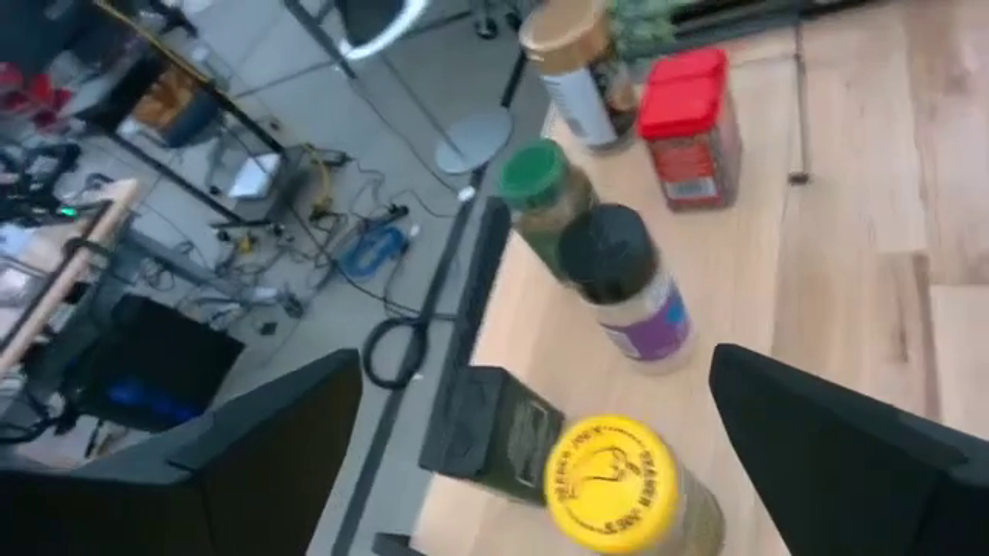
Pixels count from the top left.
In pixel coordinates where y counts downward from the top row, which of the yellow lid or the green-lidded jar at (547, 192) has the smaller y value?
The green-lidded jar
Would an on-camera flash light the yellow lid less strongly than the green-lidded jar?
No
